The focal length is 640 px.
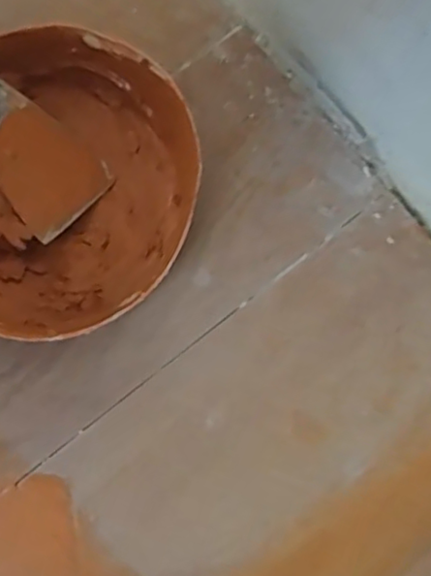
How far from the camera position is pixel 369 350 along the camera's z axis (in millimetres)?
408

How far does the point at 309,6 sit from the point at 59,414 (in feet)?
0.935

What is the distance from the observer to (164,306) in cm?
39.9

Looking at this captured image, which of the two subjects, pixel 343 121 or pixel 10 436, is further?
pixel 343 121

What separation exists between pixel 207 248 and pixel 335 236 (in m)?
0.083

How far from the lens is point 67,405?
379mm

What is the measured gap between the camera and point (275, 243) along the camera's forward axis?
0.415 m

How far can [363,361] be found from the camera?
40.8 cm

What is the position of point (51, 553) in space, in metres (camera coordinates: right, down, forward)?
(-0.096, 0.156, 0.360)

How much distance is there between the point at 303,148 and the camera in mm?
432

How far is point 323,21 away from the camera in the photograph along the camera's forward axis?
390 mm

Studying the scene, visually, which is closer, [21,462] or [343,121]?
[21,462]

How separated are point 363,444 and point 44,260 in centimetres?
22.8

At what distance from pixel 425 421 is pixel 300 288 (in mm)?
112

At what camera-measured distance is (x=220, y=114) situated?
43.1cm

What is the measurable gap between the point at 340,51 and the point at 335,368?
191 millimetres

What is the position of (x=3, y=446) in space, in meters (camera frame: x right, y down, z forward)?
(-0.128, 0.096, 0.370)

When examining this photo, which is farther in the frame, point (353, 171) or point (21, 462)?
point (353, 171)

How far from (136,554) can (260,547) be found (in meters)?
0.074

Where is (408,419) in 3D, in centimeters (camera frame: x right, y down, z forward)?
(11.8, 8.2, 40.3)

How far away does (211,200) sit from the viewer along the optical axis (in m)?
0.417
